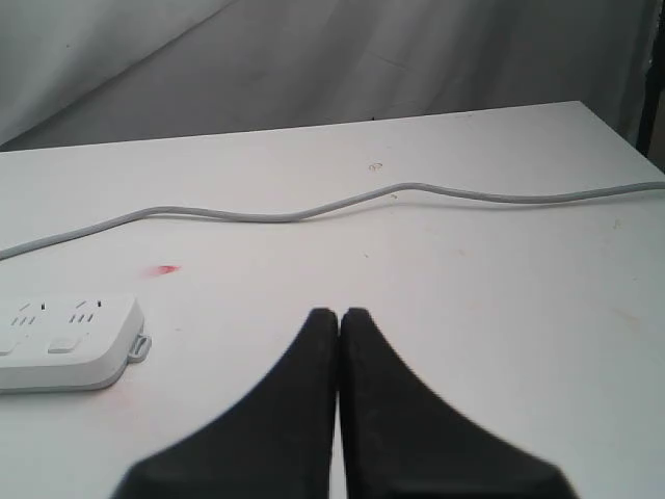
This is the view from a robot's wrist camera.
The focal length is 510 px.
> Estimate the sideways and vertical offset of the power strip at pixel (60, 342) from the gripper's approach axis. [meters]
left 0.176 meters, then down 0.115 meters
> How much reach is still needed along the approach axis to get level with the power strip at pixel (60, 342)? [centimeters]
approximately 19.1 centimeters
